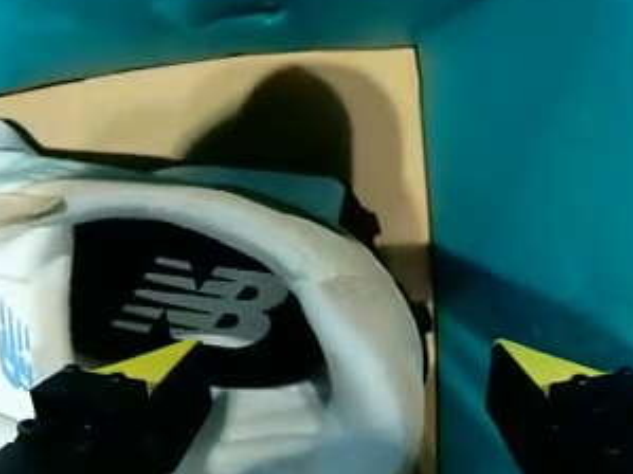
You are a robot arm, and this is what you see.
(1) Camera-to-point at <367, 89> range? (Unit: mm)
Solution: I'd estimate 183 mm.
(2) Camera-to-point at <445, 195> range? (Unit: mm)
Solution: I'd estimate 177 mm.
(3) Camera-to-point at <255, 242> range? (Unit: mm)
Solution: I'd estimate 95 mm.
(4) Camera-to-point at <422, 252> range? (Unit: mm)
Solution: I'd estimate 198 mm.
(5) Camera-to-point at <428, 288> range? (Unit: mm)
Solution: I'd estimate 201 mm.
